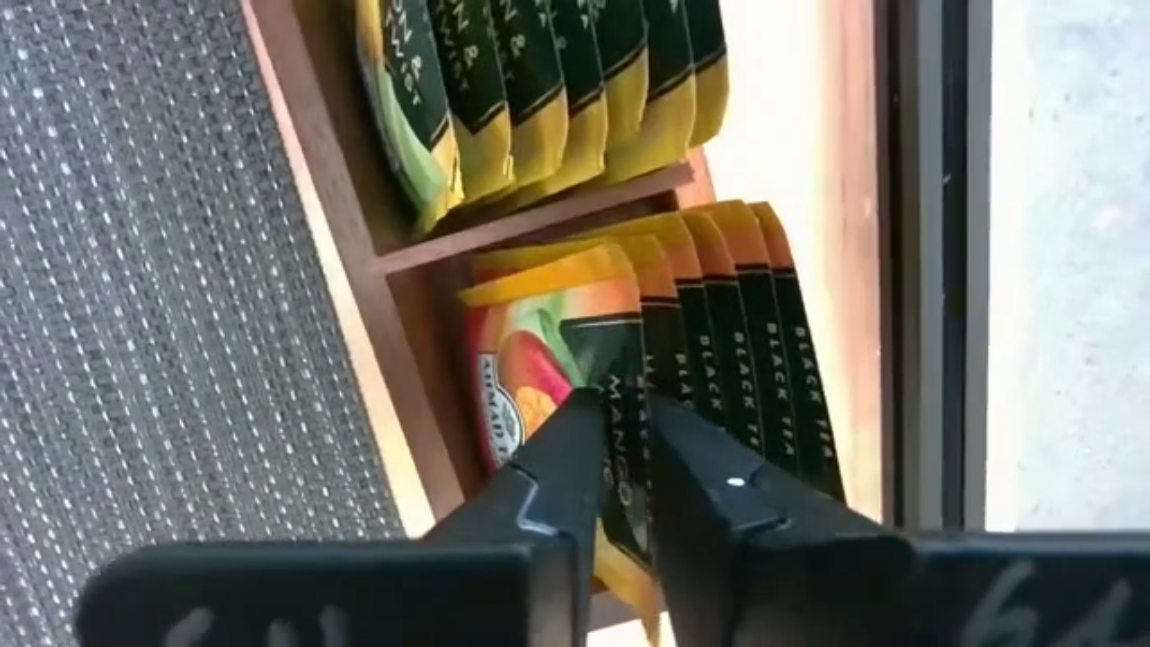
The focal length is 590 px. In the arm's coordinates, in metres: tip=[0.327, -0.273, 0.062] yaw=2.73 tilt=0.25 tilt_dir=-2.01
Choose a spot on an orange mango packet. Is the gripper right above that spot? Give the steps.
Orange mango packet: pixel (538, 389)
Where the gripper would land: (606, 358)
Offset right in the picture: about -0.018 m
Offset up in the picture: about 0.005 m, after correcting for the viewing angle (in raw pixels, the point is below the landing spot)
Picture right, in the arm's axes = (cos(yaw), sin(yaw)) = (cos(2.73), sin(2.73)) = (-0.916, 0.400)
Picture up, in the arm's axes = (-sin(yaw), cos(yaw)) = (-0.400, -0.916)
Move = offset right * picture right + offset up * picture up = -0.018 * (-0.916, 0.400) + 0.005 * (-0.400, -0.916) = (0.014, -0.012) m
Goal = tip + move = (0.327, -0.273) + (0.014, -0.012) = (0.341, -0.285) m
Distance to move = sqrt(0.014^2 + (-0.012)^2) = 0.018 m
Lined up (within 0.02 m)? 0.018 < 0.02, so yes
